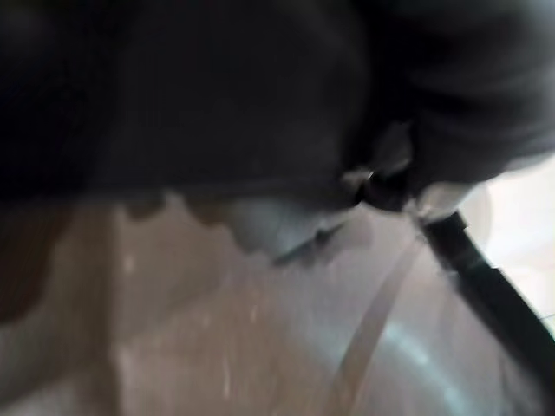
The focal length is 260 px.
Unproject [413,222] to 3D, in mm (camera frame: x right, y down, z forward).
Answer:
(67, 3, 137)

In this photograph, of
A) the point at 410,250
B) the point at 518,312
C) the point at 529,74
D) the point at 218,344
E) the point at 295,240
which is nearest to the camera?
the point at 529,74

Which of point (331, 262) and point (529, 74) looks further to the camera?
point (331, 262)

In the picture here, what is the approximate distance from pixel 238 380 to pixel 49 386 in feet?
0.130

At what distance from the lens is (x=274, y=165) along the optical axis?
3.26 inches

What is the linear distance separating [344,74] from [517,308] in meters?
0.130

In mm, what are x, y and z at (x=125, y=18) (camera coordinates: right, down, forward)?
(-27, -34, 44)

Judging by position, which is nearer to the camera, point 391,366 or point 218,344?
point 218,344

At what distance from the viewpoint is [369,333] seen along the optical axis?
0.107 m

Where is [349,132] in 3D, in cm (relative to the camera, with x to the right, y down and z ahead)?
(2.1, -2.8, 8.6)

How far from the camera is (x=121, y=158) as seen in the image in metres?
0.055

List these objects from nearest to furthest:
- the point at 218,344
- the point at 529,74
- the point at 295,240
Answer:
the point at 529,74, the point at 218,344, the point at 295,240

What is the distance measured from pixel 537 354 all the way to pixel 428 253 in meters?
0.064

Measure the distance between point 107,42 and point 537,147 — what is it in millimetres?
85

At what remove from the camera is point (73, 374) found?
48 millimetres

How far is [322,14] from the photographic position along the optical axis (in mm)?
56

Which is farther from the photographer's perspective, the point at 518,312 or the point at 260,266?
the point at 518,312

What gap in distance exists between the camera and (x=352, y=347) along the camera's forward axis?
0.320 feet

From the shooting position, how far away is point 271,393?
0.072 m

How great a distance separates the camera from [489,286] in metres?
0.130

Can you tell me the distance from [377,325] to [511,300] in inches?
2.65

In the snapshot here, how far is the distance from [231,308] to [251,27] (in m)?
0.067

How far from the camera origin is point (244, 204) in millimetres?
79
